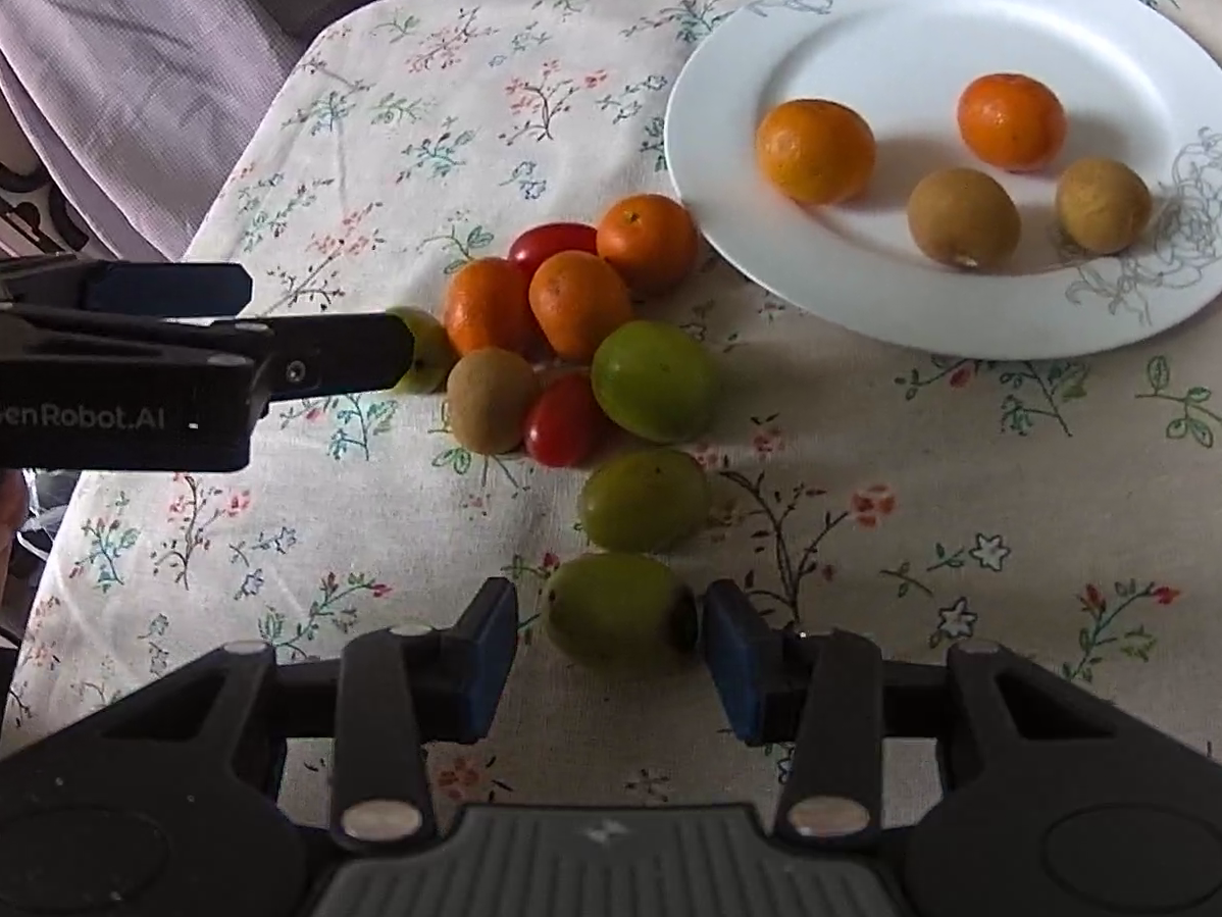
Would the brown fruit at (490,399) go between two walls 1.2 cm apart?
No

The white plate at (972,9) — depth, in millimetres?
240 mm

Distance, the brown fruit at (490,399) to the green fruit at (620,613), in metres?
0.086 m

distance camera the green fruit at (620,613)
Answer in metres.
0.137 m

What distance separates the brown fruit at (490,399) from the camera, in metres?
0.204 m

